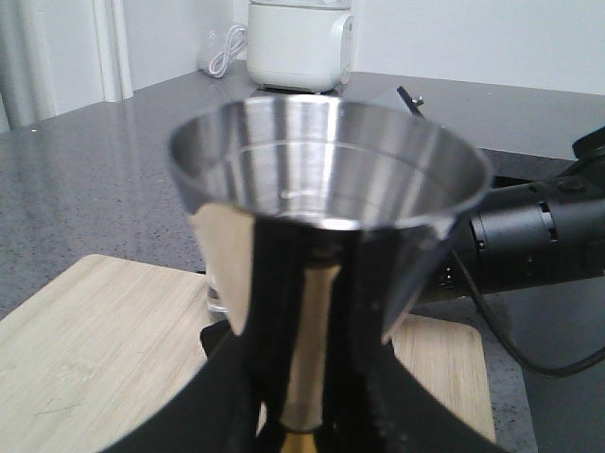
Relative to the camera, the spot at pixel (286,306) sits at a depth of 6.6cm.
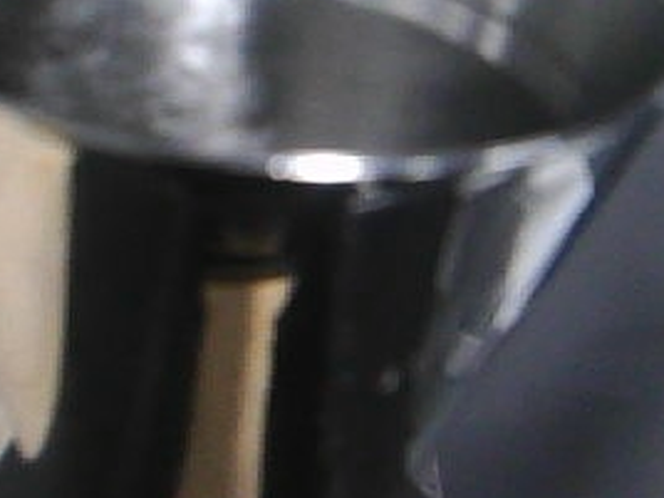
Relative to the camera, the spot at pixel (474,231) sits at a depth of 6.7cm.
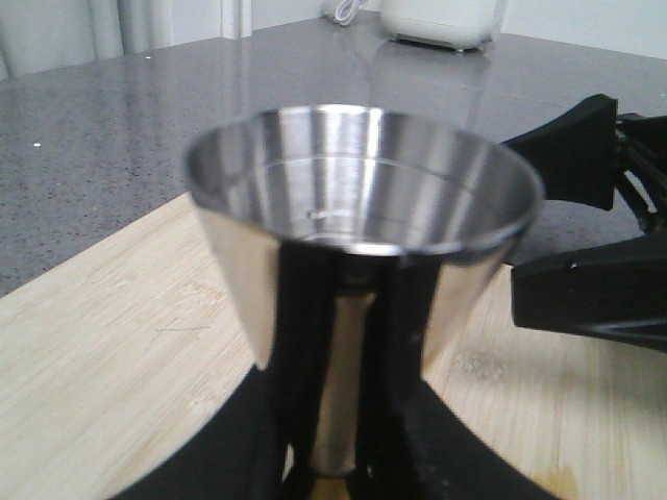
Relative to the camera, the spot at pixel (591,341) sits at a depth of 22.5cm.
